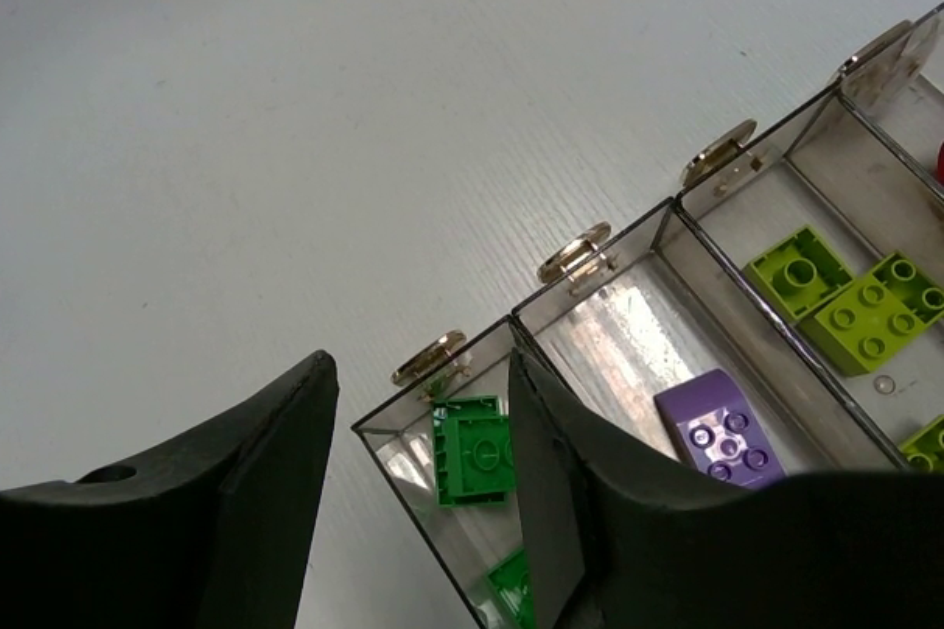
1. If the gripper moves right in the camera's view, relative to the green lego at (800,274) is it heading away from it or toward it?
toward it
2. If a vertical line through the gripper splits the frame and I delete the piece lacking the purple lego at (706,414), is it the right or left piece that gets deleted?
left
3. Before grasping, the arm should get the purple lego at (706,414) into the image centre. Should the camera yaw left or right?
right
